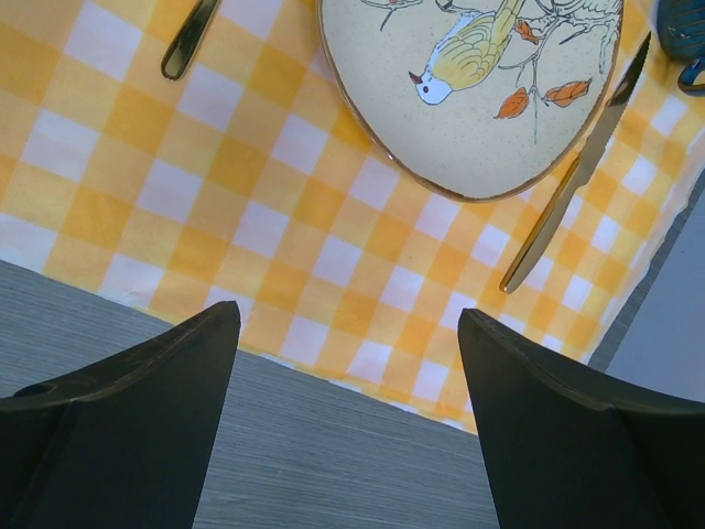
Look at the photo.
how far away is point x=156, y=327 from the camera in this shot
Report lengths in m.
0.238
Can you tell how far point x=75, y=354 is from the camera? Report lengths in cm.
22.6
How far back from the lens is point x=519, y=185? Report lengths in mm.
275
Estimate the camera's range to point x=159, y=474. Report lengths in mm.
91
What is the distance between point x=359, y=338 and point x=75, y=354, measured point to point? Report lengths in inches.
6.3
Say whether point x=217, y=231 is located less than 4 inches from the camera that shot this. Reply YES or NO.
NO
